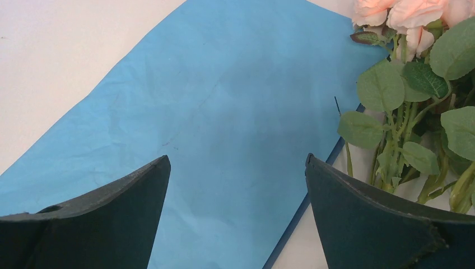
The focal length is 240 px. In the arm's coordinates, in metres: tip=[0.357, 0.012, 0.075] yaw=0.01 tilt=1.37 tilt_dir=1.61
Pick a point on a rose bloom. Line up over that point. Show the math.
Rose bloom: pixel (370, 15)
Spot straight below the gripper: (249, 191)
Gap right in the image ~ 0.136 m
Gap up in the image ~ 0.174 m
Image right, in the arm's axes = (cos(yaw), sin(yaw)) = (cos(0.01), sin(0.01)) = (1.000, 0.010)
Image up, in the arm's axes = (-sin(yaw), cos(yaw)) = (-0.010, 1.000)
Move = gap right * image right + gap up * image up = 0.136 * (1.000, 0.010) + 0.174 * (-0.010, 1.000) = (0.134, 0.175) m
Goal = tip + move = (0.357, 0.012) + (0.134, 0.175) = (0.491, 0.187) m
Distance to move = sqrt(0.134**2 + 0.175**2) = 0.220 m
Lined up already (within 0.02 m)? 0.220 >= 0.02, so no
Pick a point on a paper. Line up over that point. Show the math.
Paper: pixel (213, 98)
Spot straight below the gripper: (249, 191)
Gap right in the image ~ -0.037 m
Gap up in the image ~ 0.103 m
Image right, in the arm's axes = (cos(yaw), sin(yaw)) = (cos(0.01), sin(0.01)) = (1.000, 0.010)
Image up, in the arm's axes = (-sin(yaw), cos(yaw)) = (-0.010, 1.000)
Move = gap right * image right + gap up * image up = -0.037 * (1.000, 0.010) + 0.103 * (-0.010, 1.000) = (-0.038, 0.103) m
Goal = tip + move = (0.357, 0.012) + (-0.038, 0.103) = (0.319, 0.115) m
Distance to move = sqrt((-0.038)**2 + 0.103**2) = 0.110 m
Lined up already (within 0.02 m)? 0.110 >= 0.02, so no
